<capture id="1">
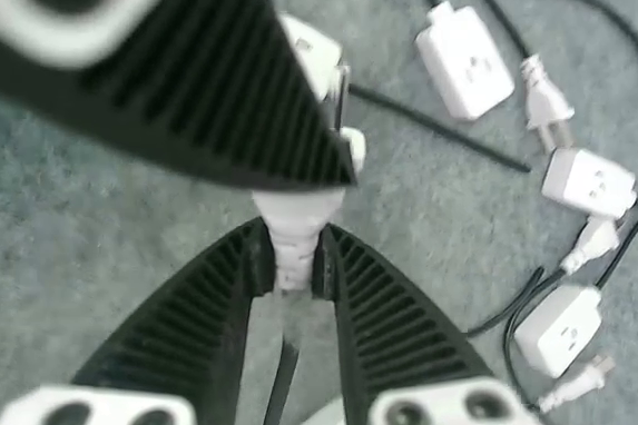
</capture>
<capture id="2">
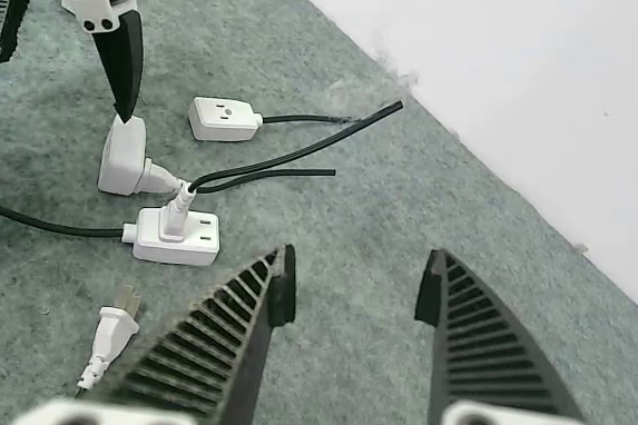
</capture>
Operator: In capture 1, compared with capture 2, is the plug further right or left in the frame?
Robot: right
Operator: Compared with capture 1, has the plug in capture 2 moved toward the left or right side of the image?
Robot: left
